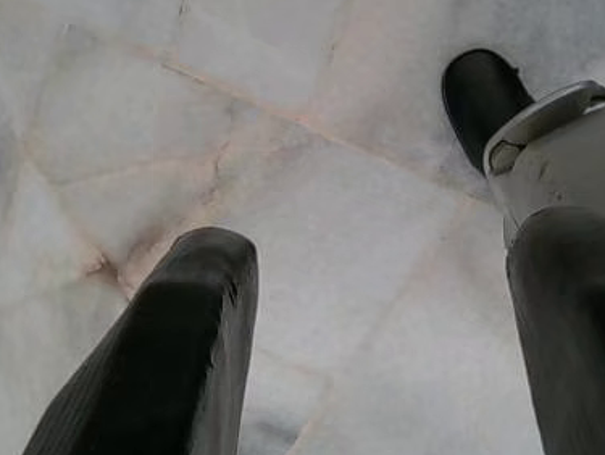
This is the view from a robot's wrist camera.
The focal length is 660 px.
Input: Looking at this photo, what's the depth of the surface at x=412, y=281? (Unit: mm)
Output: Somewhere near 642 millimetres.
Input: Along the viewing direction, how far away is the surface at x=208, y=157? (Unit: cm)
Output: Depth: 64.5 centimetres.
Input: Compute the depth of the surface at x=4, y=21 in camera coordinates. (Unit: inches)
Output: 25.5 inches from the camera.
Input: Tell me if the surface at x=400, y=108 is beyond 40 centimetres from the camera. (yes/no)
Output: yes
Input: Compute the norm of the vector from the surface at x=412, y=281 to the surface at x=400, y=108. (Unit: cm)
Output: About 16.7 centimetres apart.
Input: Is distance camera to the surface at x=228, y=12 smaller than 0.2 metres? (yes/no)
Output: no
